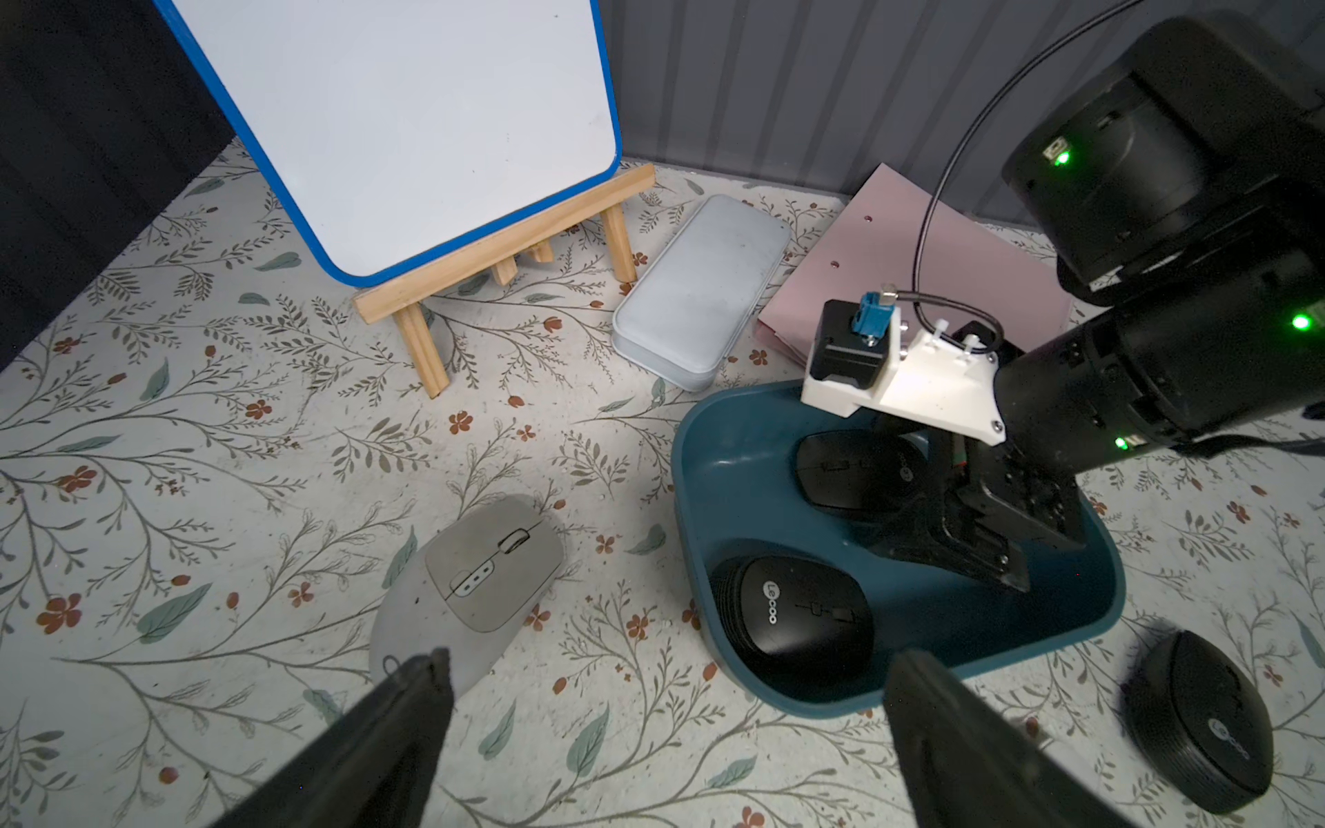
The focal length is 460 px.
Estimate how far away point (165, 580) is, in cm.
24.9
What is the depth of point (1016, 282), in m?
0.47
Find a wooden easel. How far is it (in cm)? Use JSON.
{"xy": [388, 300], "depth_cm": 26.1}
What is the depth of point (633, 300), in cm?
36.1
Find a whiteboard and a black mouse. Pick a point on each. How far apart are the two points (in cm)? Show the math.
Whiteboard: pixel (421, 119), depth ≈ 25.3 cm
Black mouse: pixel (793, 608), depth ≈ 25.3 cm
Difference in the image plane ≈ 32.2 cm
Depth difference = 25.3 - 25.3 = 0.0 cm
Distance = sqrt(difference in the image plane^2 + depth difference^2) = sqrt(32.2^2 + 0.0^2) = 32.2 cm
